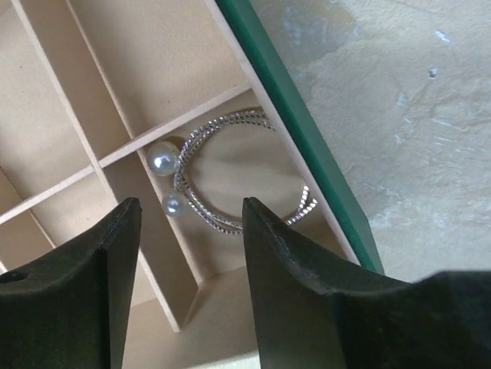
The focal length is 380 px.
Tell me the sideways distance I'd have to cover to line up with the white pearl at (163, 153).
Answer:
Left by 12mm
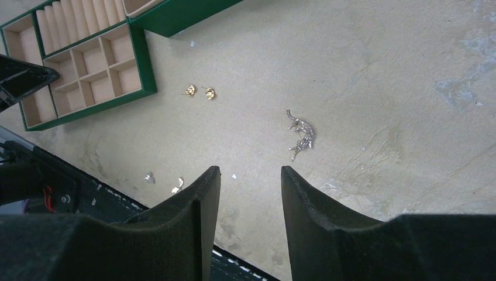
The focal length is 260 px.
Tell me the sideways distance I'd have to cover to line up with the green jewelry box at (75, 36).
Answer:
Left by 240mm
